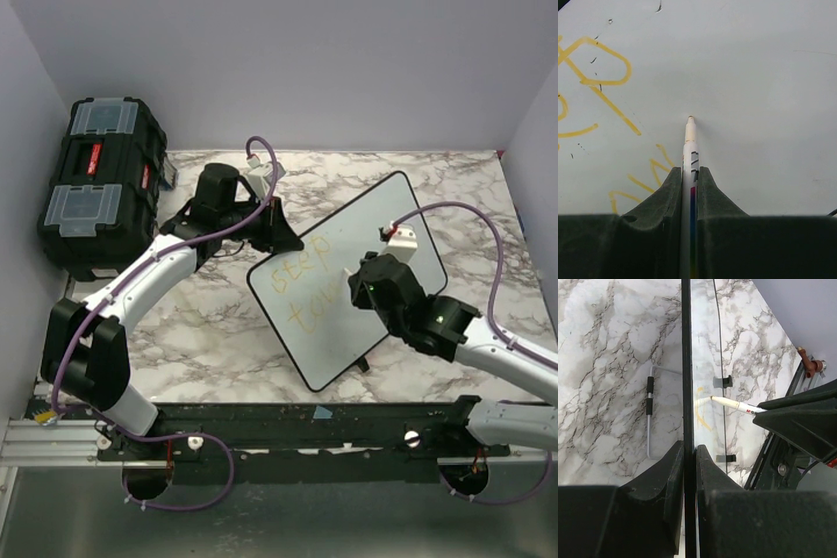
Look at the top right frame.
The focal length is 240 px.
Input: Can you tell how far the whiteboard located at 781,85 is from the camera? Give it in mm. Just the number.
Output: 187
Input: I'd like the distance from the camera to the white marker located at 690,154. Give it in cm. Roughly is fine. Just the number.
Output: 15
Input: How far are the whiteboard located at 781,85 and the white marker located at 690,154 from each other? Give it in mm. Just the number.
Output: 94
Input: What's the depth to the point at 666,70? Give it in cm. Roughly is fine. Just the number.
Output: 17
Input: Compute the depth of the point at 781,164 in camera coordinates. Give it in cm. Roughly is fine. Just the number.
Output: 22
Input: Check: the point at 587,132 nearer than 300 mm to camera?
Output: yes
